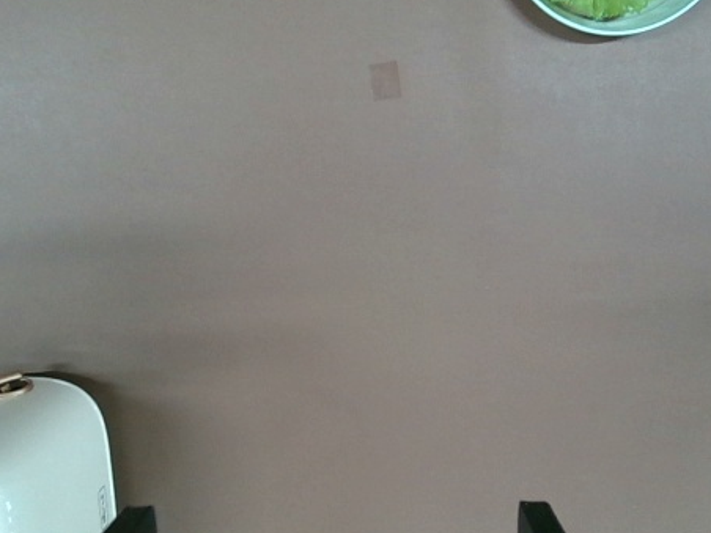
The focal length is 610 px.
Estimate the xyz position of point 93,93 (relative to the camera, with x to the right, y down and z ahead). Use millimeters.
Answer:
(-217, -144, 517)

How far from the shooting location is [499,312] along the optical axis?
552mm

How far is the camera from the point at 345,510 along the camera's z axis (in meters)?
0.593

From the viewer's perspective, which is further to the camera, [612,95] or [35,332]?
[35,332]

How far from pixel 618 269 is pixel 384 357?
0.748 ft

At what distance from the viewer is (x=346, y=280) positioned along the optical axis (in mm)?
547

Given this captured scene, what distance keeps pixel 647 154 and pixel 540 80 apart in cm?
11.6

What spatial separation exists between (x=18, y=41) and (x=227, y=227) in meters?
0.223

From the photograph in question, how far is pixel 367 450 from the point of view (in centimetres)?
58.0

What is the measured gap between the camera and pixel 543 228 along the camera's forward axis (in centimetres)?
53.7

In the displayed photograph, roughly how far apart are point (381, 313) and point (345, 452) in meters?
0.142

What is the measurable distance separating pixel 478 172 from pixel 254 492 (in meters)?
0.371

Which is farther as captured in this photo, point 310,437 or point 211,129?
point 310,437

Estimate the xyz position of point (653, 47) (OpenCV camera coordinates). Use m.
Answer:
(0.251, -0.184, 0.507)

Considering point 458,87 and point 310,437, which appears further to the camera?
point 310,437

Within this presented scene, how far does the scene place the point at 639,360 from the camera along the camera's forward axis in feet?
1.840

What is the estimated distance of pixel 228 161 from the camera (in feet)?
1.728

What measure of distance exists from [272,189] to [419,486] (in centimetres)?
31.7

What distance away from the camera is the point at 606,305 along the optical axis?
0.551m

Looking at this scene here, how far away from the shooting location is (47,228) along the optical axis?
54.0cm

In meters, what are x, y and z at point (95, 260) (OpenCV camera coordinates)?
(-0.229, -0.005, 0.545)
